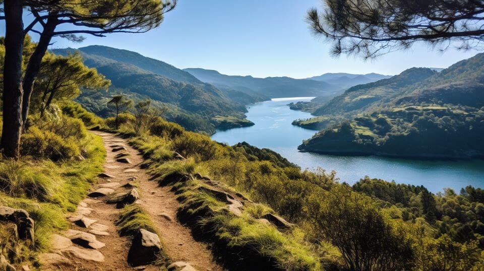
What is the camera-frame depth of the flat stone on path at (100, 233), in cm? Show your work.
Edges: (88, 231), (109, 234)
True size across the view ≈ 33.7 cm
Size in pixels = √((109 − 88)² + (234 − 231)²) = 21 px
Focal length ≈ 240 px
Distance from the camera = focal length × true size / size in pixels = 240 × 33.7 / 21 = 385.1 cm
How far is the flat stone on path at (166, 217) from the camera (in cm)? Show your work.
Edges: (159, 213), (171, 220)
True size across the view ≈ 28.5 cm
Size in pixels = √((171 − 159)² + (220 − 213)²) = 14 px
Distance from the camera = focal length × true size / size in pixels = 240 × 28.5 / 14 = 488.6 cm
